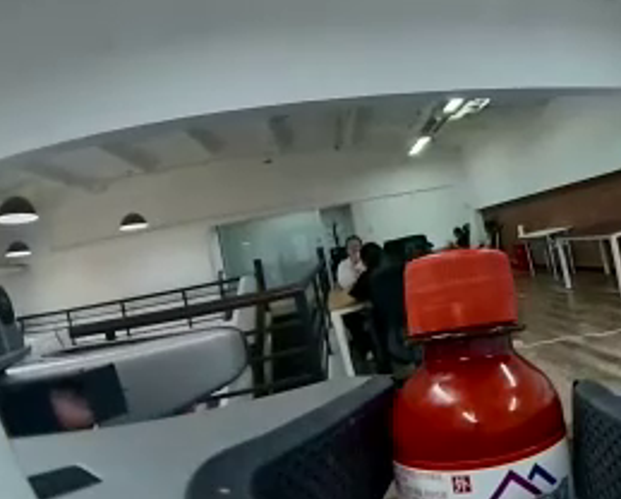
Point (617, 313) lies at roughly 266.9 cm from the camera.
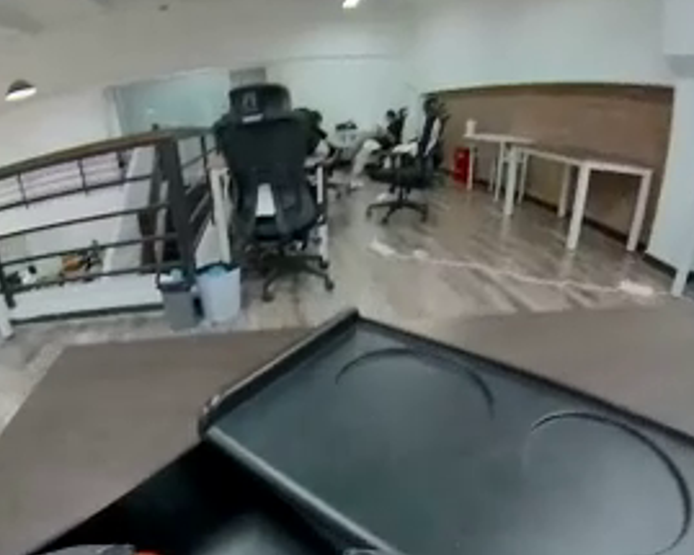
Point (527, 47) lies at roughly 476.6 cm from the camera.
